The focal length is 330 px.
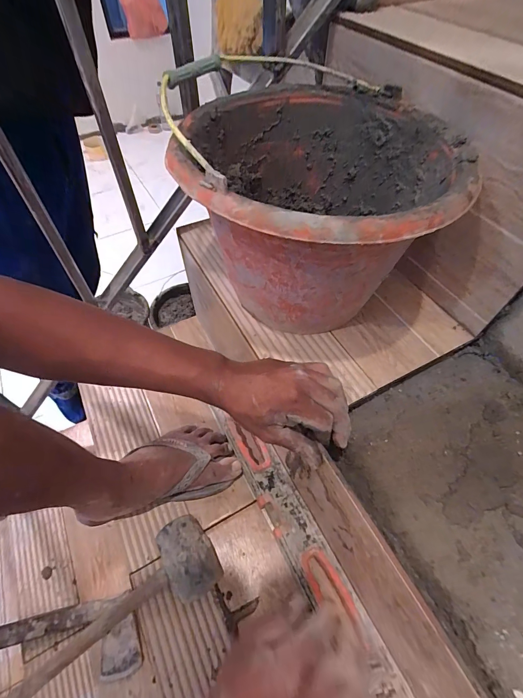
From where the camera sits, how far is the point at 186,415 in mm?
591

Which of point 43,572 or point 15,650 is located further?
point 15,650

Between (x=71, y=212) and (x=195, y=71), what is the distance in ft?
2.034

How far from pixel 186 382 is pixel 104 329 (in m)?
0.092

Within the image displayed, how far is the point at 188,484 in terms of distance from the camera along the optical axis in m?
0.478

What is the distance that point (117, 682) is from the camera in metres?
0.545

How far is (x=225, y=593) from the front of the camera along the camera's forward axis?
17.36 inches

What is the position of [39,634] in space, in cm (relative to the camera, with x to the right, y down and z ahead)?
(-38.8, 49.7, 57.1)

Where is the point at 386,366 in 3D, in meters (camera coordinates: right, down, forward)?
(0.150, 0.021, 0.393)

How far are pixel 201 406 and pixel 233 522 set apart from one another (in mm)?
200

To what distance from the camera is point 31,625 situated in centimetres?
57.4

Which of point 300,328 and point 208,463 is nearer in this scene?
point 300,328

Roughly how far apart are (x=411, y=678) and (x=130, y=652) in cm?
47.1

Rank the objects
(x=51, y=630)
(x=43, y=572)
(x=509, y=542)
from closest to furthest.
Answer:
1. (x=509, y=542)
2. (x=51, y=630)
3. (x=43, y=572)

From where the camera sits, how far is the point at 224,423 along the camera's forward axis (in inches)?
21.85

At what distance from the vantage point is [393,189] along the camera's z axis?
1.309 feet

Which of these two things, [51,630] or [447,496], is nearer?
[447,496]

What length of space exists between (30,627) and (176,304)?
107.0 centimetres

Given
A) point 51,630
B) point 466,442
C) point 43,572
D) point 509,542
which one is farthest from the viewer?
point 43,572

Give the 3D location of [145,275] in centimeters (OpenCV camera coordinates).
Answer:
(-58.5, -37.0, 165.1)

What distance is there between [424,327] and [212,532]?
419 mm

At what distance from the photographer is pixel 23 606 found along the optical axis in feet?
2.012

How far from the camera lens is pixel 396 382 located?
413mm
